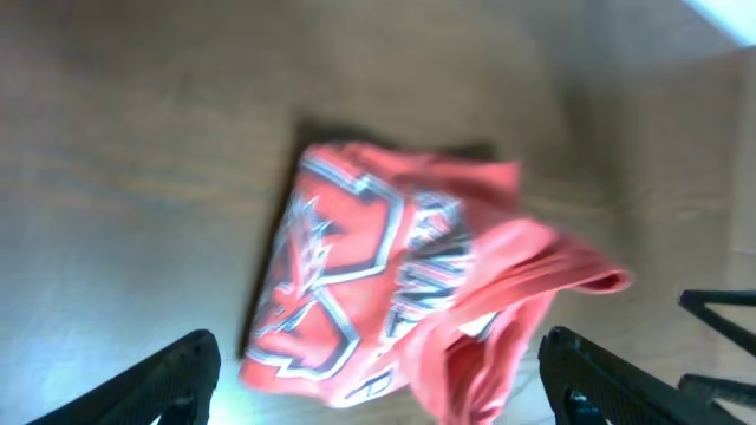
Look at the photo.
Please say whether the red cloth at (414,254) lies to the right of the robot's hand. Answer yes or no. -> Yes
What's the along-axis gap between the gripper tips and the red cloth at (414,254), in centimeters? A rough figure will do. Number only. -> 14
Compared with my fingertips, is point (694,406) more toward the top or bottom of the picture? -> Bottom
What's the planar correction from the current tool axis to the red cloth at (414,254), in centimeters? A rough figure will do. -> 2 right, then 6 down
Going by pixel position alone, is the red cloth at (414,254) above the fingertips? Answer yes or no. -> Yes
